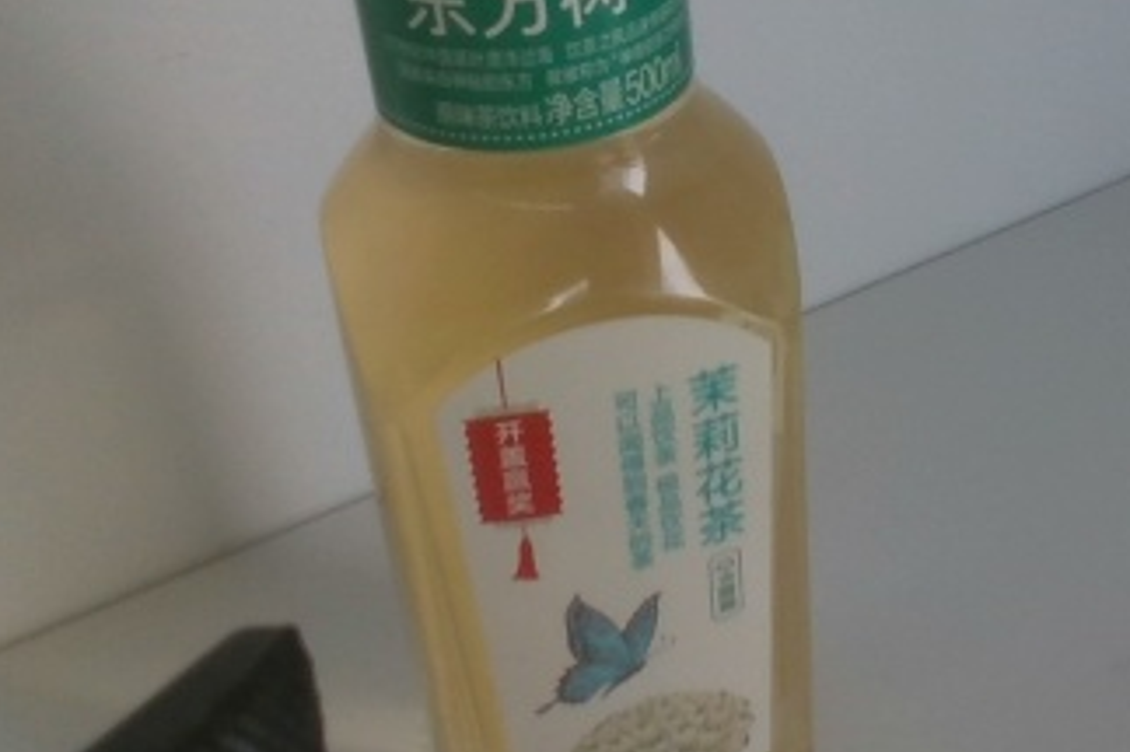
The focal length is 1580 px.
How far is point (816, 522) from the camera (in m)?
0.365
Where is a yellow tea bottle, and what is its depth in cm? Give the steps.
Location: (561, 355)
Edges: (342, 326), (800, 297)
Size in the image = √((800 - 342)² + (326 - 297)²) = 459 px
Real size ≈ 6.2 cm
Distance = focal length · real size / size in the image = 1580 · 6.2 / 459 = 21.3 cm
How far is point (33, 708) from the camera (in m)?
0.324
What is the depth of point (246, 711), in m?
0.103
